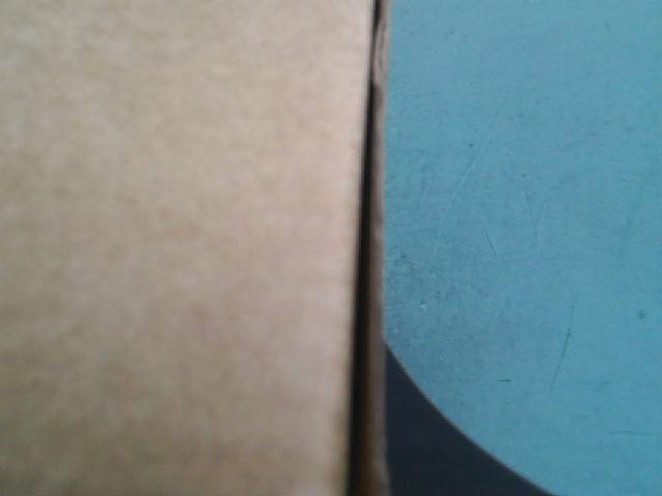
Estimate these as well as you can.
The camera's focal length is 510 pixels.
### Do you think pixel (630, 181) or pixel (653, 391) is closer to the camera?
pixel (653, 391)

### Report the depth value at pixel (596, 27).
301 mm

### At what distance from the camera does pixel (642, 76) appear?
290 mm

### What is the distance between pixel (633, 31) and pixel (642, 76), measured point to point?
32 mm

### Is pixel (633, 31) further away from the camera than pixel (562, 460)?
yes

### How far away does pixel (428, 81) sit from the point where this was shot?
287 mm

